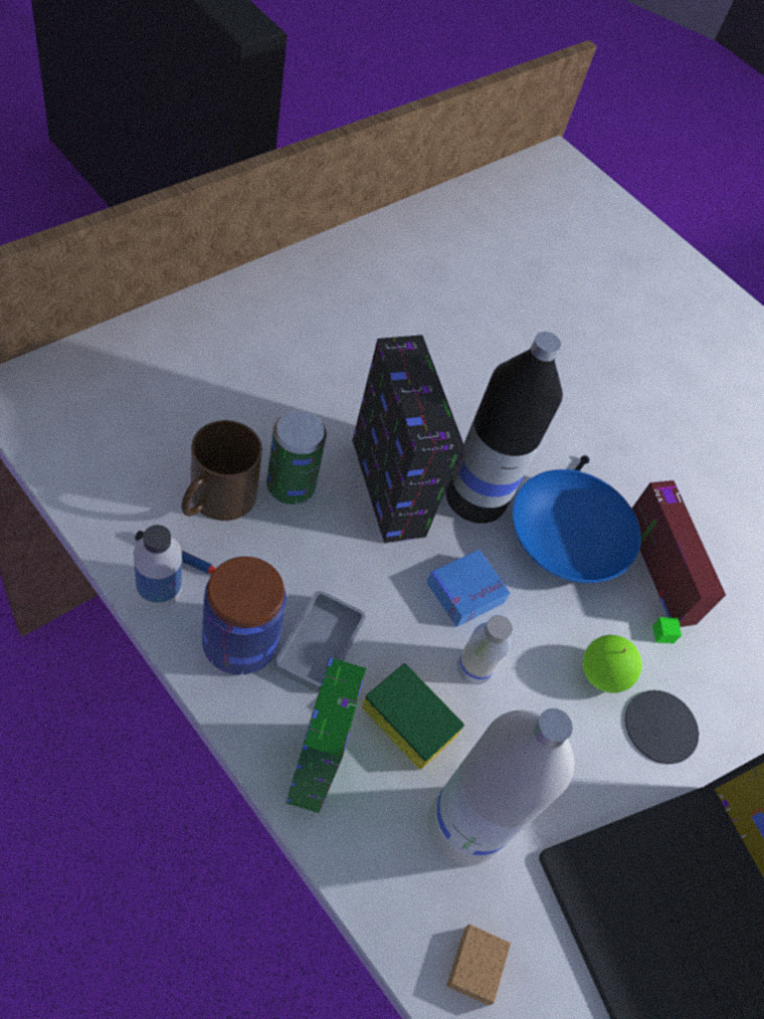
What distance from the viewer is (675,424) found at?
1465 millimetres

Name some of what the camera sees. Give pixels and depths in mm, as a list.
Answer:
- box (468, 587): 1208 mm

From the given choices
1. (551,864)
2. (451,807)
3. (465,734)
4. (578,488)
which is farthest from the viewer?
(578,488)

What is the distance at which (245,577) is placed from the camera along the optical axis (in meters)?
1.042

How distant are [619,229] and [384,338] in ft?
2.400

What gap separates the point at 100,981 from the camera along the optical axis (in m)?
1.597

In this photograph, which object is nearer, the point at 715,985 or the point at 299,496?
the point at 715,985

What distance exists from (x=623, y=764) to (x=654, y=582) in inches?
10.46

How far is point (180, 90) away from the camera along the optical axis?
6.600 ft

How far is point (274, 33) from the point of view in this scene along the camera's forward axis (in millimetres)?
1806

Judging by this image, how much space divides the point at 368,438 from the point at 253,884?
0.916 meters

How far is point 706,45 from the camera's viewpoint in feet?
11.874

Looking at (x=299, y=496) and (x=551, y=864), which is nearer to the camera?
(x=551, y=864)

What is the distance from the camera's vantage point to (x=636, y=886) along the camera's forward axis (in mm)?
1057

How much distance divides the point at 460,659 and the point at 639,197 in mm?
2310

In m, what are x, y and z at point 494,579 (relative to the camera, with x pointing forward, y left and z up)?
(1.221, -0.143, -0.089)

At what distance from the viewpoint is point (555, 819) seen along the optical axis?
1.095 meters

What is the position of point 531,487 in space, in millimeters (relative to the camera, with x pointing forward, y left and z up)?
(1310, -204, 30)
